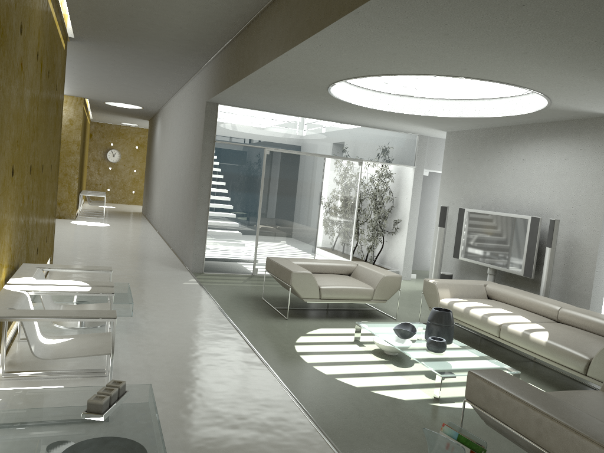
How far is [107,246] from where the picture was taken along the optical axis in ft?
33.2

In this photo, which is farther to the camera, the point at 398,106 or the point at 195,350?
the point at 398,106

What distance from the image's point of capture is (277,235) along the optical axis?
8755mm

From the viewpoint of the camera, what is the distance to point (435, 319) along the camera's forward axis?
496cm

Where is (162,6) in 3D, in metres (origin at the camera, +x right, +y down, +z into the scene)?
(-1.49, -2.35, 5.57)

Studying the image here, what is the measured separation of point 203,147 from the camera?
820 cm

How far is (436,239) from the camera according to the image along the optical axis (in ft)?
29.0

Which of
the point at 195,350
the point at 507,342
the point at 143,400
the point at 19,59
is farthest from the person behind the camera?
the point at 507,342

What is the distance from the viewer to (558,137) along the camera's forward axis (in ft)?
21.7

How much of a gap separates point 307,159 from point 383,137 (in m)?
1.52

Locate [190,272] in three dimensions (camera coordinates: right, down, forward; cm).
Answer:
(-177, 74, 830)

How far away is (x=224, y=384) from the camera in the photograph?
397 centimetres

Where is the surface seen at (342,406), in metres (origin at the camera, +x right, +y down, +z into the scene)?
(0.30, 1.30, 3.79)

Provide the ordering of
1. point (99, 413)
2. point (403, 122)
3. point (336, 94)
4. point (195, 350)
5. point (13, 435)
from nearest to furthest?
1. point (13, 435)
2. point (99, 413)
3. point (195, 350)
4. point (336, 94)
5. point (403, 122)

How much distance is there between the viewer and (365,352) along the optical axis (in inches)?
202

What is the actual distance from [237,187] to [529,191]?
4.35 meters

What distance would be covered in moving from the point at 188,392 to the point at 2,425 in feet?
4.78

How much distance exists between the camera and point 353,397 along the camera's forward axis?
3.97 m

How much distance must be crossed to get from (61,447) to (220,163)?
634 cm

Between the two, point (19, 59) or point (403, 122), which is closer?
point (19, 59)

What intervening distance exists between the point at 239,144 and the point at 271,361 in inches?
180

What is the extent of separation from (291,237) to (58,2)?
4.78 meters

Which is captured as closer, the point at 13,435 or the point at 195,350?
the point at 13,435
